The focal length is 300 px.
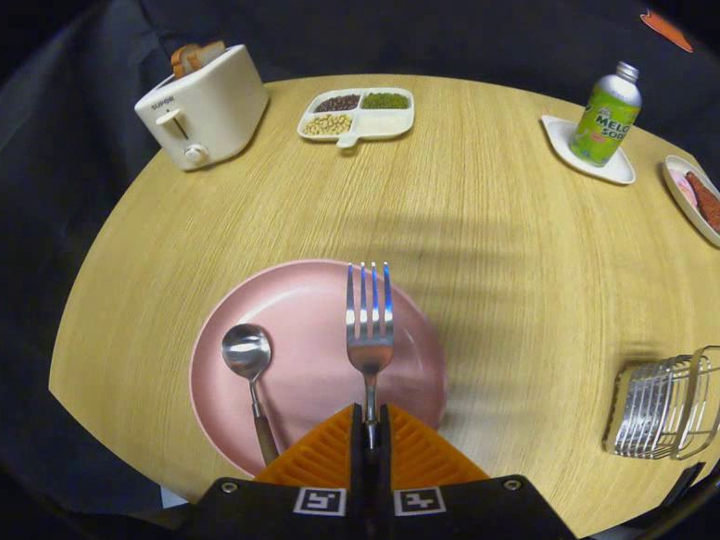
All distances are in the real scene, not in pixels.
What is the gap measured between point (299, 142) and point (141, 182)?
30.6 centimetres

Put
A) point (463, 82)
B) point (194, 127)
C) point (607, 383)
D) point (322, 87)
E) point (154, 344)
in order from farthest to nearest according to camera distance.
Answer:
point (322, 87) → point (463, 82) → point (194, 127) → point (154, 344) → point (607, 383)

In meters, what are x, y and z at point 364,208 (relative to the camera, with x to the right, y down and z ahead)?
(0.005, -0.074, 0.313)

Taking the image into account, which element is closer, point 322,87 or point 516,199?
point 516,199

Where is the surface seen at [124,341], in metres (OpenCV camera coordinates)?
(-0.287, 0.093, 0.277)

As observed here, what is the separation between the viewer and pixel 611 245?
24.8 centimetres

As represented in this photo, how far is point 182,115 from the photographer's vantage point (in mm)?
291

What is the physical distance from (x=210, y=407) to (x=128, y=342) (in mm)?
165

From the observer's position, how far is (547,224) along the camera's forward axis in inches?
10.71

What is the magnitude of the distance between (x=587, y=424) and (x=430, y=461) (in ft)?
0.685

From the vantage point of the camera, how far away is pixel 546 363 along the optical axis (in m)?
0.210

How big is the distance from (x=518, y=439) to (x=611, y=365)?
118mm

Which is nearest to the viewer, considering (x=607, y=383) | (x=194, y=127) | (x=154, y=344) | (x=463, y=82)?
(x=607, y=383)

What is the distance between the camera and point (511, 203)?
0.291m

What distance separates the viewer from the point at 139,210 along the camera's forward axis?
0.379 meters

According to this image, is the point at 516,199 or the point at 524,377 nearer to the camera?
the point at 524,377

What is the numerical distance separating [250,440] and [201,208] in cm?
31.6

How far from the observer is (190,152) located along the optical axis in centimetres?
34.5

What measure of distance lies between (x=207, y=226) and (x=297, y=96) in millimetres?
349

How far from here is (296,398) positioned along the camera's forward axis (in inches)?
8.87

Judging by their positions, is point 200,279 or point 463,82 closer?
point 200,279

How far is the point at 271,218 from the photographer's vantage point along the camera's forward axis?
0.326 meters

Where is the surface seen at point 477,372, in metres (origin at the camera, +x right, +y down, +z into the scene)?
(0.095, 0.094, 0.219)
